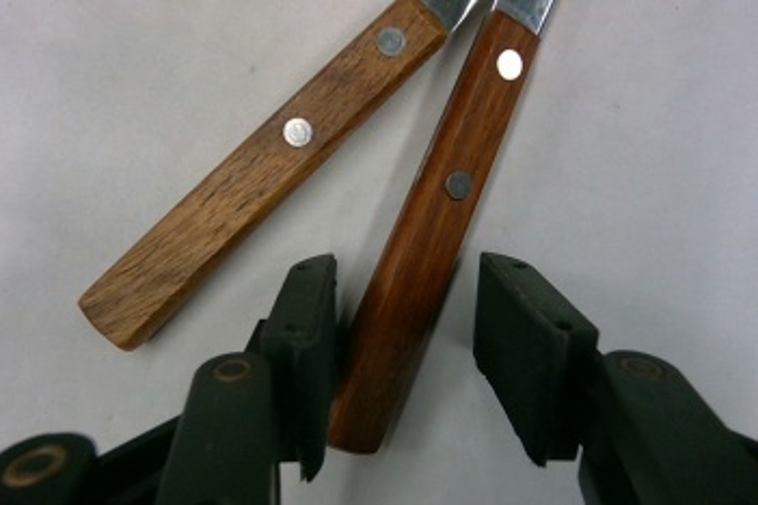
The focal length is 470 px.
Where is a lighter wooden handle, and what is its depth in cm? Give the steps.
Position in the image: (268, 175)
Endpoints: (252, 134), (301, 183)
Size in the image = sqrt((301 - 252)^2 + (183 - 134)^2) = 69 px
Physical size ≈ 1.4 cm
Depth = focal length * physical size / size in the image = 470 * 1.4 / 69 = 9.5 cm
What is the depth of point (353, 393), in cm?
9.7
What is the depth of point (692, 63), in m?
0.107
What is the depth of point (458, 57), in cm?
10.7
